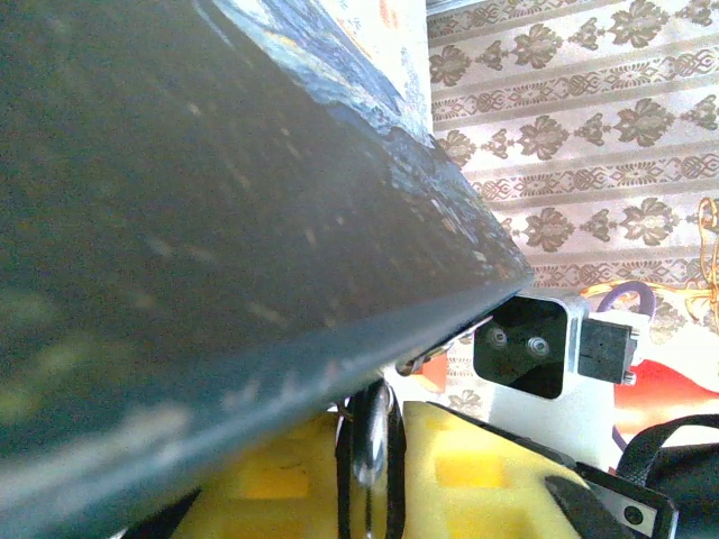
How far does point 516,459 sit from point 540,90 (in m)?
0.717

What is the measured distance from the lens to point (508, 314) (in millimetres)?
185

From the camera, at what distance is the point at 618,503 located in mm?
159

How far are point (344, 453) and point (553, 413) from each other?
5.36 inches

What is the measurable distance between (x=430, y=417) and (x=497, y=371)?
11.7 cm

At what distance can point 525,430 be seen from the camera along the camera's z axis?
18.8cm

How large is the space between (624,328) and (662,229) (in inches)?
21.83

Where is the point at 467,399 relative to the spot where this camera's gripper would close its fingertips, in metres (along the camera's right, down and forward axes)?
(0.166, 0.173, 0.609)

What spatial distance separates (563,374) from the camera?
0.563 feet

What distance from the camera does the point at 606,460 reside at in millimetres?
176

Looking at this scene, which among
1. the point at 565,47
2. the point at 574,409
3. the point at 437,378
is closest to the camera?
the point at 574,409

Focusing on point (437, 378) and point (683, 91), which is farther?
point (683, 91)

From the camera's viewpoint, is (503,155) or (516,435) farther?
(503,155)

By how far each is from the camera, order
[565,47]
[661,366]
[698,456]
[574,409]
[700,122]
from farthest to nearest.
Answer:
[565,47] > [700,122] > [661,366] > [698,456] > [574,409]

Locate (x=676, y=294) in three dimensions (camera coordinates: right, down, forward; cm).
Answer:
(43.3, 3.4, 59.9)

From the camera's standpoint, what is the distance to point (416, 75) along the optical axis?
1.942ft

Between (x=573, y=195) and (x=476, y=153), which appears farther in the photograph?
(x=476, y=153)

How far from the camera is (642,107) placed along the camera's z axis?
618 millimetres

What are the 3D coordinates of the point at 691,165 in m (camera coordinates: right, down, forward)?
(0.453, -0.144, 0.597)

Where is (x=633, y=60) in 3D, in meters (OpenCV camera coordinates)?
(0.387, -0.301, 0.620)

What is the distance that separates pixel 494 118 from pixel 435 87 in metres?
0.115

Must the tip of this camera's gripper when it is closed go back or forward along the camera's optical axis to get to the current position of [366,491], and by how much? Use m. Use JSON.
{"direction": "back", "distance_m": 0.027}

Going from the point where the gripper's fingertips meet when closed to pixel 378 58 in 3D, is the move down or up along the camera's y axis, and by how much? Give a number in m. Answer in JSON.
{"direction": "up", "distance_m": 0.251}

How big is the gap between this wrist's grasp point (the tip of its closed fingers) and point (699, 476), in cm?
19.5

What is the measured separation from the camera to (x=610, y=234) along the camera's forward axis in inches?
24.98

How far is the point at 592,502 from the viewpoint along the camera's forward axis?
0.186 feet

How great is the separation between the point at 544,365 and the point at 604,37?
656mm
